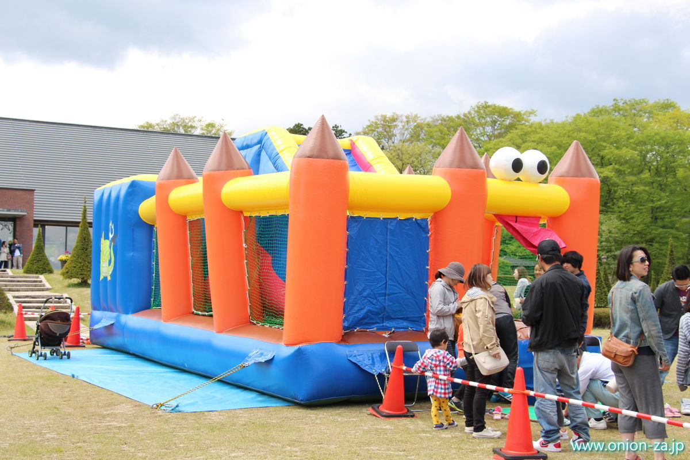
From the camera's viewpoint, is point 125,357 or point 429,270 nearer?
point 429,270

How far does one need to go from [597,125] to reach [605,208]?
3.09 metres

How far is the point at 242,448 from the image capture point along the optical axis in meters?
4.83

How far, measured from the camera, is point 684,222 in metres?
24.0

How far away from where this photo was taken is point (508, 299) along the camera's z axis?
20.4 feet

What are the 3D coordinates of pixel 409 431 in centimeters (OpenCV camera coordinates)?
(51, 159, 548)

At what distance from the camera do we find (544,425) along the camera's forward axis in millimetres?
4887

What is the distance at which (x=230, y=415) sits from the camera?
6020 mm

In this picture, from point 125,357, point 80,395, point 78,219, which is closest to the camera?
point 80,395

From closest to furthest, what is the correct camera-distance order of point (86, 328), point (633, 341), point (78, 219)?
1. point (633, 341)
2. point (86, 328)
3. point (78, 219)

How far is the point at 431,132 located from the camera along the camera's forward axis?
36.0 metres

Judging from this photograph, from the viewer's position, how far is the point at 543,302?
192 inches

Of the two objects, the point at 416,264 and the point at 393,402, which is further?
the point at 416,264

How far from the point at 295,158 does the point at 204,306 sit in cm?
376

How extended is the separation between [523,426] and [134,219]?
297 inches

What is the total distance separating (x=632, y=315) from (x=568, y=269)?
1732mm

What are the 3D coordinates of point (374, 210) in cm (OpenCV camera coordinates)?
(29, -20, 695)

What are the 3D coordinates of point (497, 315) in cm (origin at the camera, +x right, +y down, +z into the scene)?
(131, 73, 598)

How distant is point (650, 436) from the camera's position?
4.27m

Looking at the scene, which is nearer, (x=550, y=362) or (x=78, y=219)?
(x=550, y=362)

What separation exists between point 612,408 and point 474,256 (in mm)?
3288

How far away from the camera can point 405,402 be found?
22.2 feet

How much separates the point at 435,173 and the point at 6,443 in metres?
4.64
